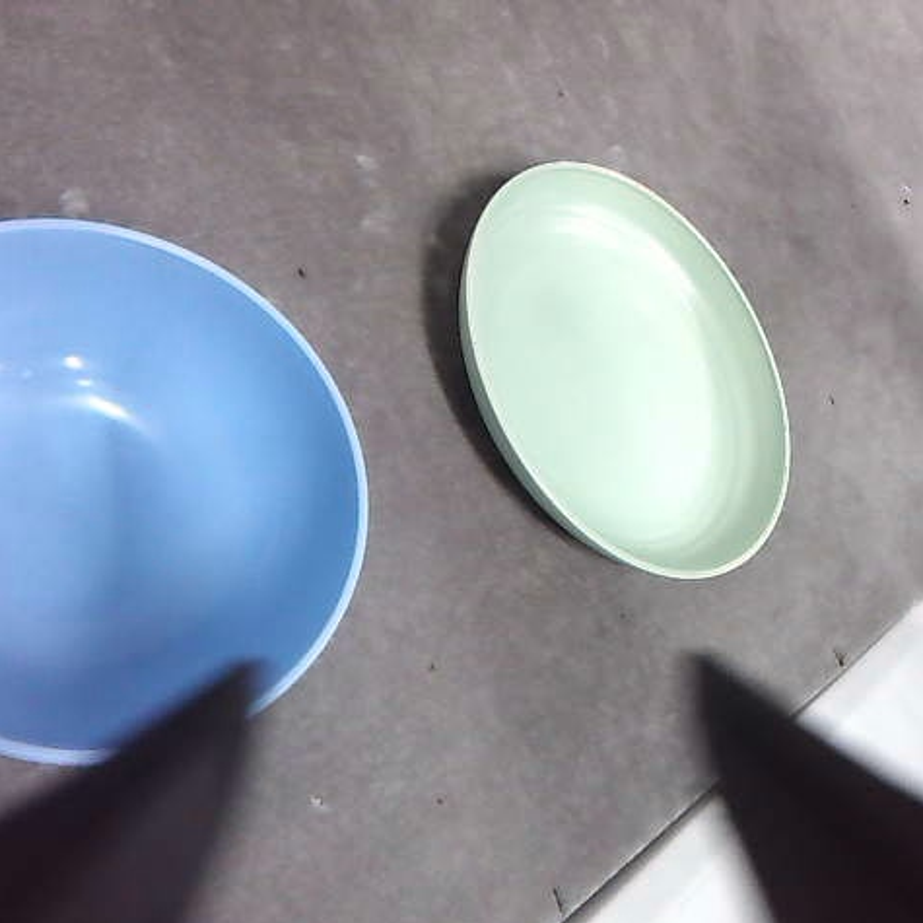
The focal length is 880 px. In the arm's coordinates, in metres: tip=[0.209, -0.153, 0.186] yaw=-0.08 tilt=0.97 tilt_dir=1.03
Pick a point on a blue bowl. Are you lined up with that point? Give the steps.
Blue bowl: at (105, 486)
Spot straight below the gripper: (161, 805)
Error right in the picture ≈ -0.033 m
Error up in the picture ≈ 0.087 m
Picture right, in the arm's axes = (cos(yaw), sin(yaw)) = (cos(-0.08), sin(-0.08)) = (0.997, -0.080)
Picture up, in the arm's axes = (-sin(yaw), cos(yaw)) = (0.080, 0.997)
Move = error right · picture right + error up · picture up = -0.033 · (0.997, -0.080) + 0.087 · (0.080, 0.997) = (-0.026, 0.089) m
Goal = tip + move = (0.209, -0.153) + (-0.026, 0.089) = (0.183, -0.064) m
Length of the move = √((-0.026)² + 0.089²) = 0.093 m
Lined up (within 0.02 m)? 0.093 ≥ 0.02, so no
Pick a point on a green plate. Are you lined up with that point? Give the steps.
Green plate: at (624, 374)
Spot straight below the gripper: (161, 805)
Error right in the picture ≈ 0.181 m
Error up in the picture ≈ 0.199 m
Picture right, in the arm's axes = (cos(yaw), sin(yaw)) = (cos(-0.08), sin(-0.08)) = (0.997, -0.080)
Picture up, in the arm's axes = (-sin(yaw), cos(yaw)) = (0.080, 0.997)
Move = error right · picture right + error up · picture up = 0.181 · (0.997, -0.080) + 0.199 · (0.080, 0.997) = (0.196, 0.184) m
Goal = tip + move = (0.209, -0.153) + (0.196, 0.184) = (0.405, 0.031) m
Length of the move = √(0.196² + 0.184²) = 0.269 m
Lined up (within 0.02 m)? 0.269 ≥ 0.02, so no
